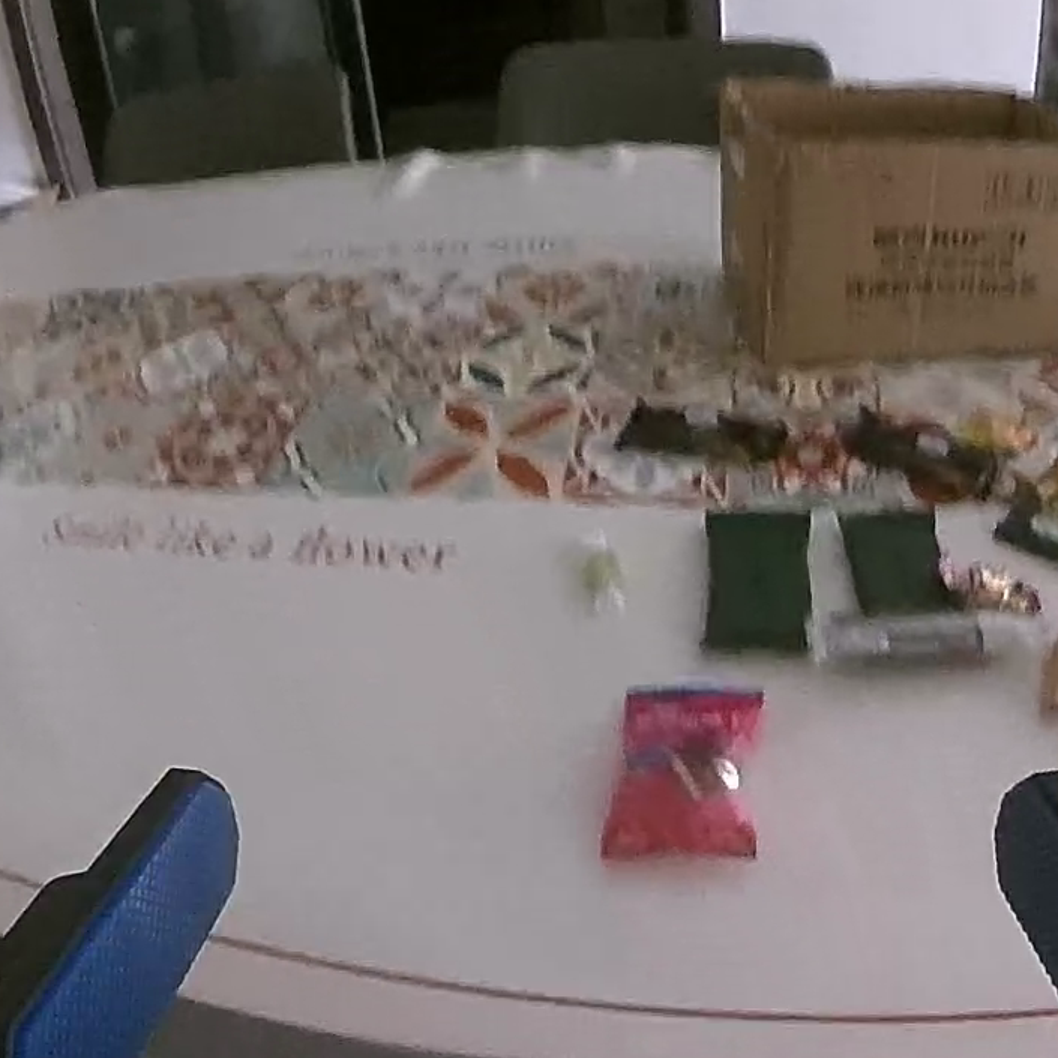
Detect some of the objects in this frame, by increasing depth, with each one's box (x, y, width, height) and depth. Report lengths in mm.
pink snack bag: [602, 686, 160, 174], 335 mm
clear plastic tube: [813, 614, 182, 54], 377 mm
dark green packet: [702, 510, 110, 144], 418 mm
dark green packet: [839, 510, 117, 107], 431 mm
dark gray chair: [497, 39, 334, 108], 925 mm
dark gray chair: [101, 62, 256, 124], 980 mm

